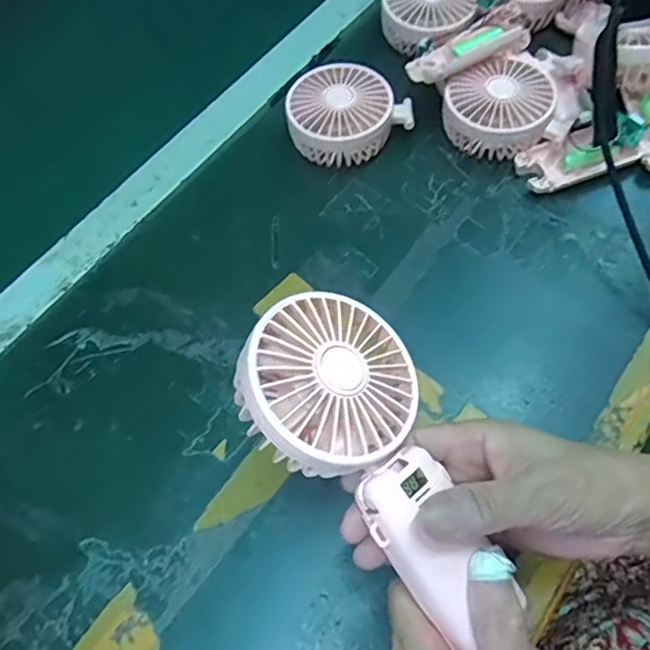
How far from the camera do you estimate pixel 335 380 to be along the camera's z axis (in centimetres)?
26.4

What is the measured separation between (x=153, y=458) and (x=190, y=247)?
0.174 meters

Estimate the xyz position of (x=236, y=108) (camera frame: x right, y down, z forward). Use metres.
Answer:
(-0.080, -0.197, 0.523)

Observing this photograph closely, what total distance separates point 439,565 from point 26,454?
11.50 inches

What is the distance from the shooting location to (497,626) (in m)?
0.241

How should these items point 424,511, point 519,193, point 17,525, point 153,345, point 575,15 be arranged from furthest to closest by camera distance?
point 575,15, point 519,193, point 153,345, point 17,525, point 424,511

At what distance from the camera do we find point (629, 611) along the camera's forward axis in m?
0.349

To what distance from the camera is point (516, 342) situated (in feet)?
1.339

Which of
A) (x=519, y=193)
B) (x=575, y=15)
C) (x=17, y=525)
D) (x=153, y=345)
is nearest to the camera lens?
(x=17, y=525)

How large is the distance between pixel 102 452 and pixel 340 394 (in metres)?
0.211

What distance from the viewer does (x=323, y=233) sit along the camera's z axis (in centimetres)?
46.3

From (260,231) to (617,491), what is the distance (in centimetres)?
32.0

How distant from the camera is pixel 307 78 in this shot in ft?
1.607

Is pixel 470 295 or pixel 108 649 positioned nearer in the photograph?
pixel 108 649

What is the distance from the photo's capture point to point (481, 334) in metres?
0.411

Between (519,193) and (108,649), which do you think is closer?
(108,649)

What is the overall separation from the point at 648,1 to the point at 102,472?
1.804 ft

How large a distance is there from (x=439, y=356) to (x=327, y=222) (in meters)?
0.145

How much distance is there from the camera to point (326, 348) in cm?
26.9

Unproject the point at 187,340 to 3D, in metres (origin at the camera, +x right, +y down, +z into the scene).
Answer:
(-0.101, 0.011, 0.424)

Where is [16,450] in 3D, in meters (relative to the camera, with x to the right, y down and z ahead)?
(-0.213, 0.087, 0.397)

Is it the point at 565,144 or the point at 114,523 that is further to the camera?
the point at 565,144

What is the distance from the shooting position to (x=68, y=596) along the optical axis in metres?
0.349
